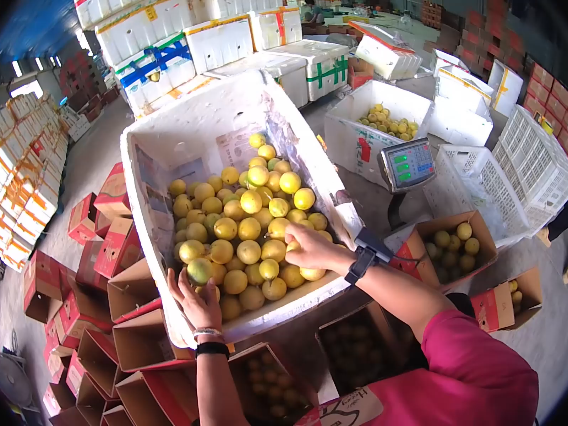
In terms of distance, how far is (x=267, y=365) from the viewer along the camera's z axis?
0.632 m

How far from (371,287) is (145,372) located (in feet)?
2.284

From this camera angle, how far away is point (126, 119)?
2.147 meters

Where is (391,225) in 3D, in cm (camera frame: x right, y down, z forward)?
(48.5, 5.4, 89.9)

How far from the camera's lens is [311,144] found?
0.476 metres

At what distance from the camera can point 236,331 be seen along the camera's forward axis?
1.214 ft

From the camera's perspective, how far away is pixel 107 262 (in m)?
0.684

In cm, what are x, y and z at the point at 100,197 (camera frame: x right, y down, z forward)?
(-89.8, -7.5, 79.2)

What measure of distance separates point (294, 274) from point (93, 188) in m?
1.970

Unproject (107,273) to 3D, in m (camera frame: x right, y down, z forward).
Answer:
(-0.736, 0.255, 0.666)

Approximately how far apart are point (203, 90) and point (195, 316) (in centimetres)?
52.6

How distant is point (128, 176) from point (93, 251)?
0.812 m

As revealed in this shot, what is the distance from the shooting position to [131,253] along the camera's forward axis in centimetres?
79.9

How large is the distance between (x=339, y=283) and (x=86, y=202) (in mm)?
1620

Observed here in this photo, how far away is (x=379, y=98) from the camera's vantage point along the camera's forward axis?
3.837 ft

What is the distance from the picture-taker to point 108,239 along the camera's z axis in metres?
0.743

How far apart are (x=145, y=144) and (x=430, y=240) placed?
2.868 feet

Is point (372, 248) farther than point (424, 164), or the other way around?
point (424, 164)

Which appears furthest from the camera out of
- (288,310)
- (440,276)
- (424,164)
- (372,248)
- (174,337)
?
(424,164)

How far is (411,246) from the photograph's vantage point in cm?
52.3

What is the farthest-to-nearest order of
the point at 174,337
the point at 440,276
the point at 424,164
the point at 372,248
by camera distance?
the point at 424,164 → the point at 440,276 → the point at 174,337 → the point at 372,248

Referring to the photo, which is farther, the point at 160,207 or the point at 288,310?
the point at 160,207

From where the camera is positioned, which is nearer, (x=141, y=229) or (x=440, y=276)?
(x=141, y=229)
